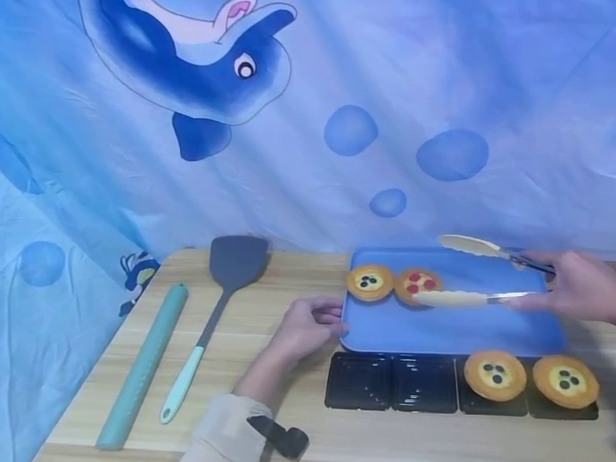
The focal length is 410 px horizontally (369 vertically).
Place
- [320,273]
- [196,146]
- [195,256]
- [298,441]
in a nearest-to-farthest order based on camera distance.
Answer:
[298,441] → [196,146] → [320,273] → [195,256]

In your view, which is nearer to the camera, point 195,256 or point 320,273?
point 320,273

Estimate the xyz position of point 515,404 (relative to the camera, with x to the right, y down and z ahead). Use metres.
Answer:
(0.249, 0.233, 0.458)

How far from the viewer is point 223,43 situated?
0.462m

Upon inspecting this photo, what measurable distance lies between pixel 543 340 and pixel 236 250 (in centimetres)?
48.9

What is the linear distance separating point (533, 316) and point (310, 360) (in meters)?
0.322

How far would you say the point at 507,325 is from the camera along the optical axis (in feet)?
1.795

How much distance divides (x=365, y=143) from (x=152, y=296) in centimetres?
42.7

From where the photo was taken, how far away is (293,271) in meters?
0.694

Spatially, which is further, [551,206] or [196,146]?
[196,146]

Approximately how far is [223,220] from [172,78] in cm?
25.9

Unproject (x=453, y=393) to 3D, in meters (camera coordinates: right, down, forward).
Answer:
(0.178, 0.223, 0.481)

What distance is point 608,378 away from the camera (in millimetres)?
472

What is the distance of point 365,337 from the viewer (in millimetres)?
568

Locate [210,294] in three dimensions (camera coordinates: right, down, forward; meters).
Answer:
(-0.149, 0.111, 0.675)

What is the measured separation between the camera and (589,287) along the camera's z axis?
0.377 meters

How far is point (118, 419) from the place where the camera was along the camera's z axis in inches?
20.10

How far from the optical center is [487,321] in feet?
1.835

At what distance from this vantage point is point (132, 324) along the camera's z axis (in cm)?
65.9

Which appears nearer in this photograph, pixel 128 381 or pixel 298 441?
pixel 298 441

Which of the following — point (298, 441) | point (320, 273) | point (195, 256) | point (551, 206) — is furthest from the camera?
point (195, 256)

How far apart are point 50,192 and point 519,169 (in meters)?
0.588

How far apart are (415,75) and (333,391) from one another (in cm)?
42.2
